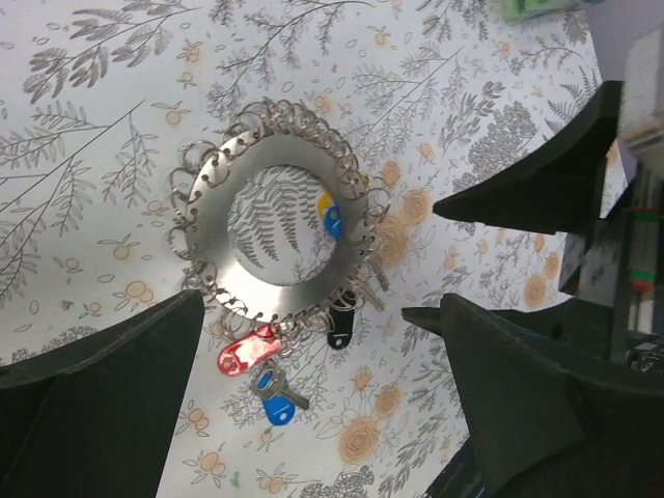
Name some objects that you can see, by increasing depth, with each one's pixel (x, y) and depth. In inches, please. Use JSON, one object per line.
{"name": "metal ring", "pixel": [189, 254], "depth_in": 10.3}
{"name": "metal ring", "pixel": [212, 238], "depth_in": 10.5}
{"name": "metal ring", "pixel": [238, 308], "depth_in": 11.0}
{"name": "red key tag", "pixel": [244, 354], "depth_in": 11.2}
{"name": "metal key", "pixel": [272, 383], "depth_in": 11.7}
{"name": "metal ring", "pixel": [285, 352], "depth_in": 12.0}
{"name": "blue key tag", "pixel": [279, 410], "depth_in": 12.0}
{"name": "yellow key tag", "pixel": [325, 202], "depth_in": 12.1}
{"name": "blue key tag", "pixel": [332, 222], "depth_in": 12.2}
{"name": "metal ring", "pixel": [344, 306], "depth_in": 12.5}
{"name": "black key tag", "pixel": [339, 338], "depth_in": 12.8}
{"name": "metal key", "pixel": [363, 289], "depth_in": 13.1}
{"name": "metal key", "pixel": [374, 260], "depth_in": 13.3}

